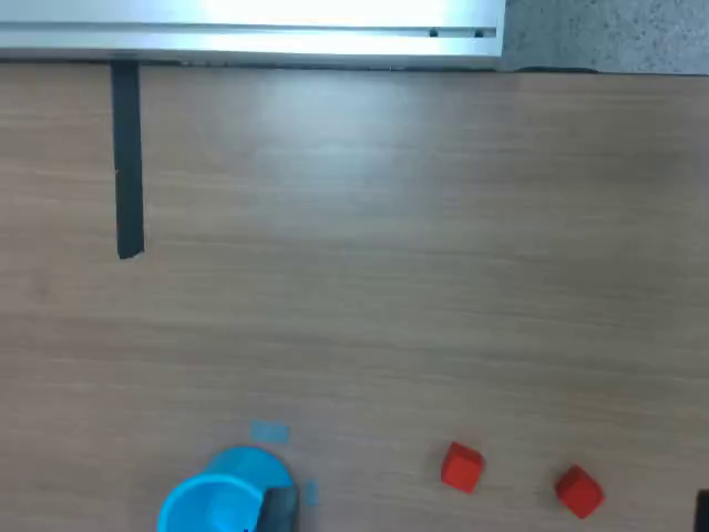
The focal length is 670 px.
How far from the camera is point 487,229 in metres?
0.522

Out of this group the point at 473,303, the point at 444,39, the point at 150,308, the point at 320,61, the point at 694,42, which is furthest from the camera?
the point at 694,42

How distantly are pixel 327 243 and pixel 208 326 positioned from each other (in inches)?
4.92

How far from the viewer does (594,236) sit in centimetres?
51.1

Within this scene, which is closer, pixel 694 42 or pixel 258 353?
pixel 258 353

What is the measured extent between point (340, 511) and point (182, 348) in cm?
19.3

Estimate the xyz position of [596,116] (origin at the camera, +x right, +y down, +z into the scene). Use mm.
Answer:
(177, -110, 497)

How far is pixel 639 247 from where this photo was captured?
50.7 cm

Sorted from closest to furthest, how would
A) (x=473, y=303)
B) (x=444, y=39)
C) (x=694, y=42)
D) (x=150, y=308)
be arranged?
(x=444, y=39)
(x=473, y=303)
(x=150, y=308)
(x=694, y=42)

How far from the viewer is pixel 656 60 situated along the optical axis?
128.5 cm

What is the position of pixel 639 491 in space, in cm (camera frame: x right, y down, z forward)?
(22.5, 17.6, 53.8)

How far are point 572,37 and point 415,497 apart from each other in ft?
3.386

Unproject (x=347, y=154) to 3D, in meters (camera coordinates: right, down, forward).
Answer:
(-0.005, -0.089, 0.528)

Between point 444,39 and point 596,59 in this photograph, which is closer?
point 444,39

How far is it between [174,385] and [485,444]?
10.47 inches

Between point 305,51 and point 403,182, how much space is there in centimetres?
12.6

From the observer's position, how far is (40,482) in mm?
618

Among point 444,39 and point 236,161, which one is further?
point 236,161

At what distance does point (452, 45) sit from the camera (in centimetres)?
44.2

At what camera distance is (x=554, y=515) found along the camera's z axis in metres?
0.552

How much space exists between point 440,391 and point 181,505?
0.741ft

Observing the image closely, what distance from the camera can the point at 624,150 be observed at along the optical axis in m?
0.498

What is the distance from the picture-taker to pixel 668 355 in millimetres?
518
